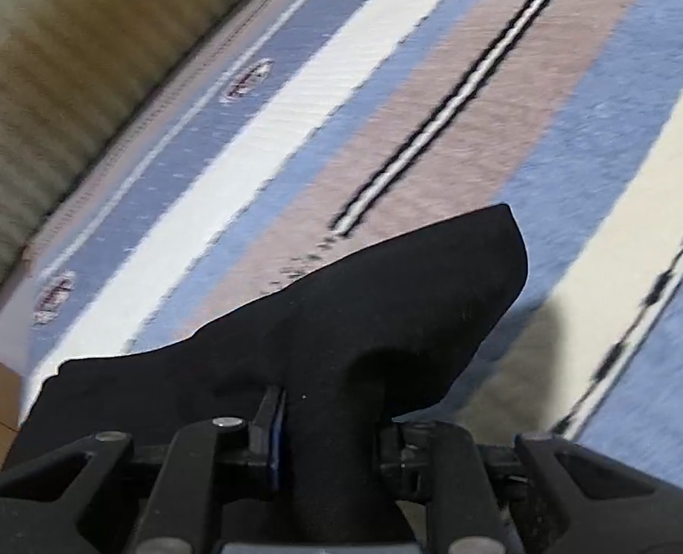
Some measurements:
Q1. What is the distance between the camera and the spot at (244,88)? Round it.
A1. 93 cm from the camera.

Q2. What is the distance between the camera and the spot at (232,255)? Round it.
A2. 53 cm from the camera.

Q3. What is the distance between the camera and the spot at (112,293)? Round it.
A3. 72 cm from the camera.

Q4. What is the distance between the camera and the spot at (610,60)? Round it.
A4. 33 cm from the camera.

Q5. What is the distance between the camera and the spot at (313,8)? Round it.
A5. 100 cm from the camera.

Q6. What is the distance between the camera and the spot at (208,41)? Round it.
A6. 163 cm from the camera.

